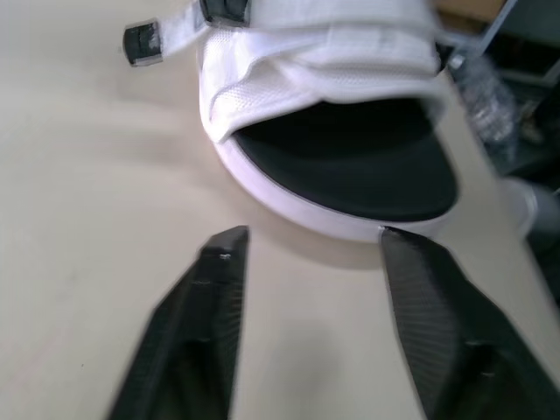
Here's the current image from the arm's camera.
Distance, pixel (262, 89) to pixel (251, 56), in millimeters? The distance is about 13 mm.
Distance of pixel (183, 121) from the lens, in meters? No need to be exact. Close to 0.16 m.
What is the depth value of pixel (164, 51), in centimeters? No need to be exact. Around 16 cm.
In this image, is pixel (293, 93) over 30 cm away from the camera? no
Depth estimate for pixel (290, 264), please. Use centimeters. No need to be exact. 13 cm, roughly.
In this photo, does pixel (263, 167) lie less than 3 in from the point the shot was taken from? no
